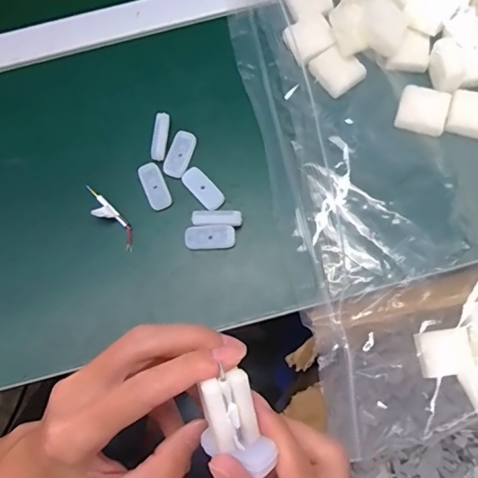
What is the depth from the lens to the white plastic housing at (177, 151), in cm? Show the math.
Opposite edges: (189, 132), (170, 176)
Real size parallel to the image plane ≈ 4.5 cm
Size in pixels = √((189 - 170)² + (176 - 132)²) = 48 px
Focal length ≈ 460 px
Depth = focal length · real size / size in pixels = 460 · 4.5 / 48 = 43.1 cm
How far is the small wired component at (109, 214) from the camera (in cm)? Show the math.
Opposite edges: (86, 185), (130, 251)
Real size parallel to the image plane ≈ 7.0 cm
Size in pixels = √((130 - 86)² + (251 - 185)²) = 79 px
Depth = focal length · real size / size in pixels = 460 · 7.0 / 79 = 40.8 cm
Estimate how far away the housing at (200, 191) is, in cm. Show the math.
Opposite edges: (186, 171), (220, 206)
Real size parallel to the image plane ≈ 4.5 cm
Size in pixels = √((220 - 186)² + (206 - 171)²) = 49 px
Depth = focal length · real size / size in pixels = 460 · 4.5 / 49 = 42.2 cm
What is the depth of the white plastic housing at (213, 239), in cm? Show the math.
Opposite edges: (184, 239), (235, 236)
Real size parallel to the image plane ≈ 4.4 cm
Size in pixels = √((235 - 184)² + (239 - 236)²) = 51 px
Depth = focal length · real size / size in pixels = 460 · 4.4 / 51 = 39.7 cm
